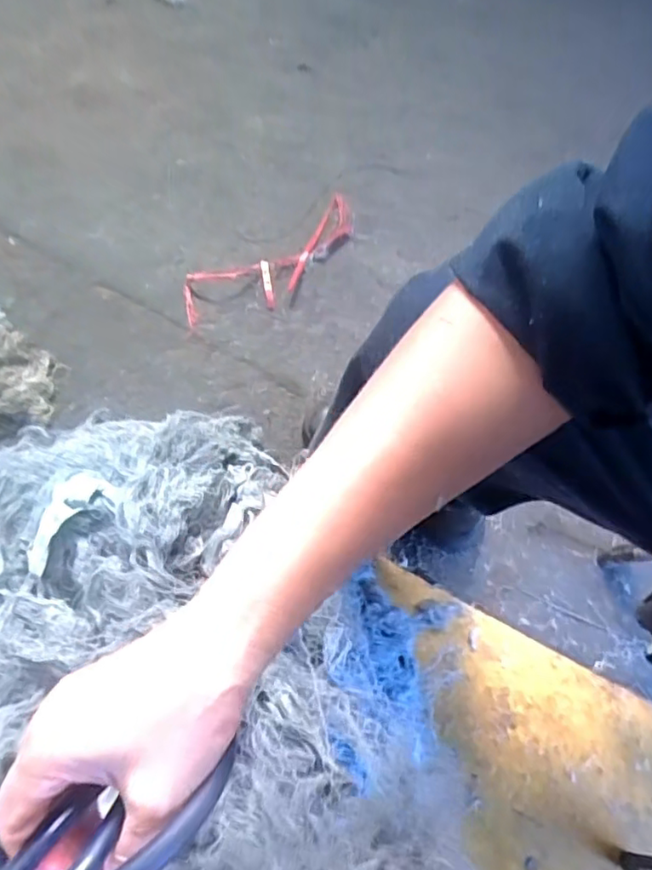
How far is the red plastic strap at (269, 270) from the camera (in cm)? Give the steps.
Edge pixels: (186, 316), (353, 226)
Actual span ~ 30.7 cm
Span in pixels = sqrt((353 - 186)**2 + (316 - 226)**2) = 190 px
Focal length ~ 600 px
Distance from the camera = focal length * actual span / span in pixels = 600 * 30.7 / 190 = 96.9 cm
